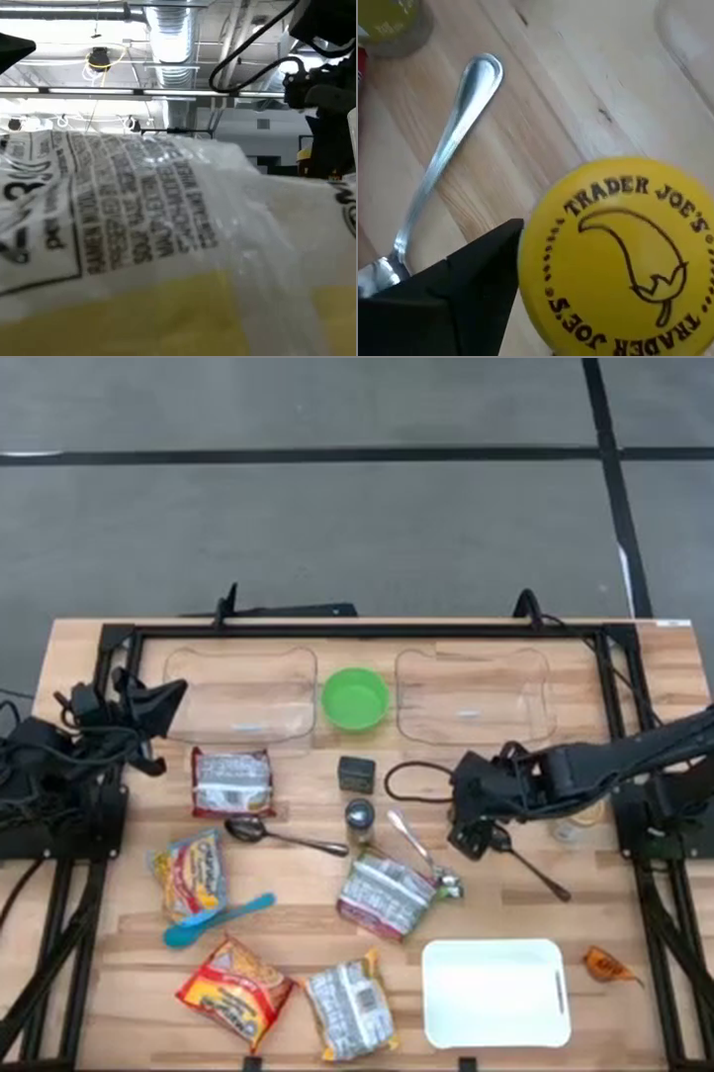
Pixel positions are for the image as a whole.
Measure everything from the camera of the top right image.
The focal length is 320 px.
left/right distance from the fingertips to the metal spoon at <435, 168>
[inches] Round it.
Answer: For the metal spoon at <435, 168>: 4 in to the left.
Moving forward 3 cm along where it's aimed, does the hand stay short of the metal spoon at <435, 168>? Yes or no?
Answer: Yes.
